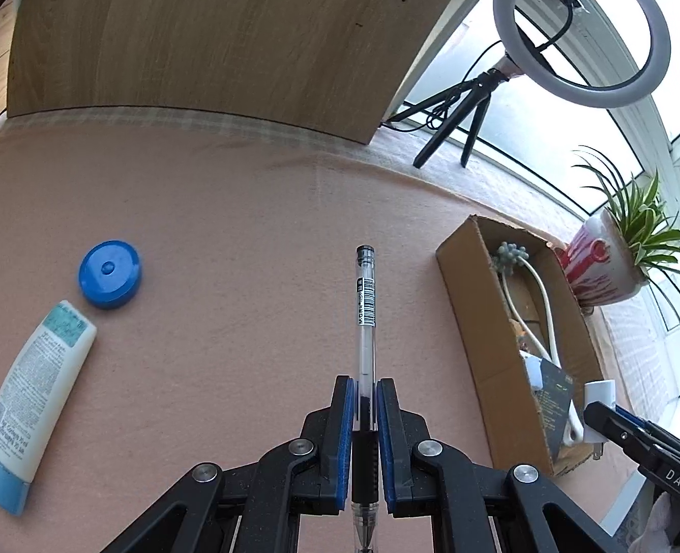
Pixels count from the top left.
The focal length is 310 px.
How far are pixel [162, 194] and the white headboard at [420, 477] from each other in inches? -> No white headboard in view, so I can't say.
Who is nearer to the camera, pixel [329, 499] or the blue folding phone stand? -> There isn't a blue folding phone stand in this view.
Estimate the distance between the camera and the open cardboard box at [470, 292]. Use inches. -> That's 10.7 inches.
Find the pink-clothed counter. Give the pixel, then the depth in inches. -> [220, 221], 9.6 inches
